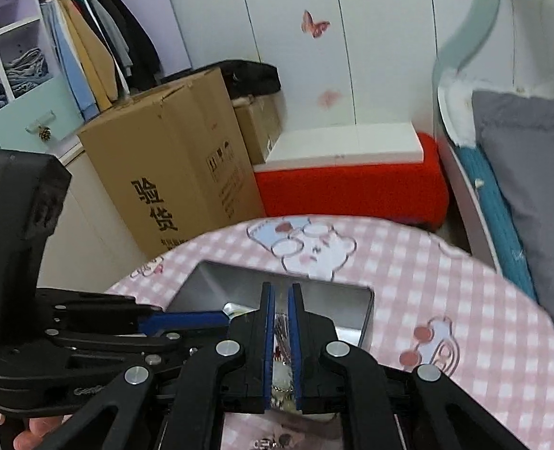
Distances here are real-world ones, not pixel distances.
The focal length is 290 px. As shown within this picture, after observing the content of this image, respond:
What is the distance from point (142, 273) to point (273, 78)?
102.3 cm

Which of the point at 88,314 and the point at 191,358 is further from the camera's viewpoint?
the point at 88,314

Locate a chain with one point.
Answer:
[282, 332]

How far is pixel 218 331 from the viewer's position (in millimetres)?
150

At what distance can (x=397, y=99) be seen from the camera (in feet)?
3.756

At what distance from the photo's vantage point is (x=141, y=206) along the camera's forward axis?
94.3cm

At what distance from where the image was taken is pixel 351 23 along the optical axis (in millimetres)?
973

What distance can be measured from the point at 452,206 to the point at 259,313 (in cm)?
127.5

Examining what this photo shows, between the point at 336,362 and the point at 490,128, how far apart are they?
3.430ft

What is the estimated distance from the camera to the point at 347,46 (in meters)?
1.049

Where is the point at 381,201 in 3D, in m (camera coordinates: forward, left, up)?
(1.096, -0.405, 0.091)

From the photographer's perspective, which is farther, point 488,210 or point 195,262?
point 488,210

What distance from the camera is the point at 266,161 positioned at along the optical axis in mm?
1177

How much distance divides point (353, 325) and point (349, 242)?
4.06 inches

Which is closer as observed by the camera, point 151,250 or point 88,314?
point 88,314

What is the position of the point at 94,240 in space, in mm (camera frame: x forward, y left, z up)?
(921, 661, -61)

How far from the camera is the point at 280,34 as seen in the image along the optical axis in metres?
1.077

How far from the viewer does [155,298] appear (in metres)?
0.306
